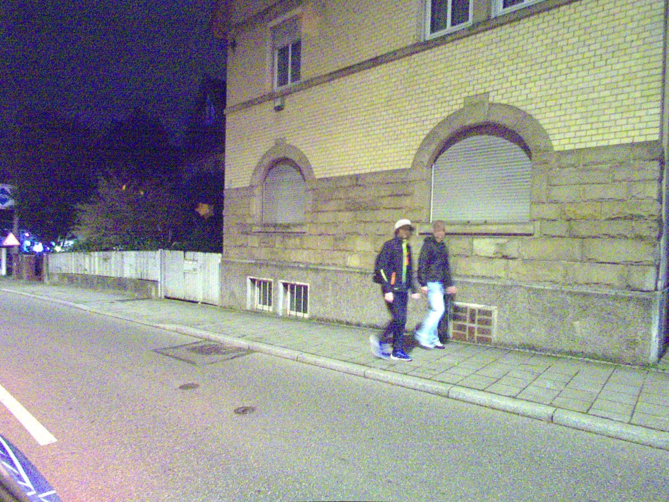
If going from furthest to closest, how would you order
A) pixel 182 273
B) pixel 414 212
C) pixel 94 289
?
pixel 94 289, pixel 182 273, pixel 414 212

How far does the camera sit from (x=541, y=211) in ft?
18.6

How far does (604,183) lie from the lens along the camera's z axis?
5181 mm

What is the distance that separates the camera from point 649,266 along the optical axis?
4.88m

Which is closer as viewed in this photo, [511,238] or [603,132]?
[603,132]

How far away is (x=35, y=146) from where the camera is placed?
2794cm

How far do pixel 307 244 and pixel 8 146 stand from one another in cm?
2793

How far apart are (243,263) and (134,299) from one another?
18.4 feet

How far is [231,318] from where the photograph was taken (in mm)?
9274

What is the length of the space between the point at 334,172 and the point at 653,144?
17.0 feet

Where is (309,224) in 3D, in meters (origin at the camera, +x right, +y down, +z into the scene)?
(-0.53, -0.55, 8.83)

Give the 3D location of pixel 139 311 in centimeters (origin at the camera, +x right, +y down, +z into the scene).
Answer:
(-503, 152, 1088)

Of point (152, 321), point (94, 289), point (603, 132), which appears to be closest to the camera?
point (603, 132)

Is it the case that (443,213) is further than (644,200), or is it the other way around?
(443,213)

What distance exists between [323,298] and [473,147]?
4.01 metres

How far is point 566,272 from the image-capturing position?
17.9ft

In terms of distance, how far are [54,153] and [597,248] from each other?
106 feet

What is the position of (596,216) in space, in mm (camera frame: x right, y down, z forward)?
(3359, -433, 5266)

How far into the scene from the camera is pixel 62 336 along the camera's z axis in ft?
26.0

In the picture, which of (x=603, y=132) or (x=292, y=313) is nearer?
(x=603, y=132)

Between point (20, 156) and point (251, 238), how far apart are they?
981 inches

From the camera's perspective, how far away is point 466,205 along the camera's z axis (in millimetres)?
6683

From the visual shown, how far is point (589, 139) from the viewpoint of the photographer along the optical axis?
5307mm
